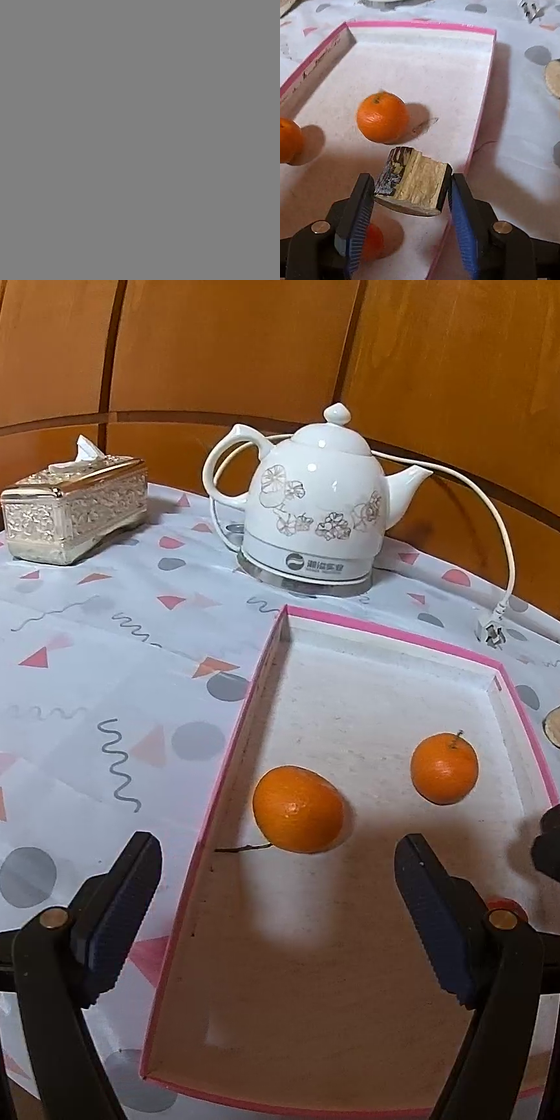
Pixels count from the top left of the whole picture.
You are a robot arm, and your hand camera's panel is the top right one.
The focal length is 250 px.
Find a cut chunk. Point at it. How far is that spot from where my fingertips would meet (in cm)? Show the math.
Where the fingertips would meet: at (412, 181), depth ≈ 12.9 cm
Cut chunk: at (414, 187), depth ≈ 10.3 cm
Forward = object depth − fingertip depth = 10.3 − 12.9 = -2.6 cm
Right of the fingertips ≈ 0.1 cm
Down from the fingertips ≈ -0.5 cm
Straight-line distance = √(forward² + right² + down²) = √((-2.6)² + 0.1² + (-0.5)²) = 2.6 cm
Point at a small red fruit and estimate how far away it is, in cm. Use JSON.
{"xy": [373, 242], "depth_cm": 12.9}
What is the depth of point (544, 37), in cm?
25.1
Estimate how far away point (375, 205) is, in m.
0.164
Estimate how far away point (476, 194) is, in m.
0.160
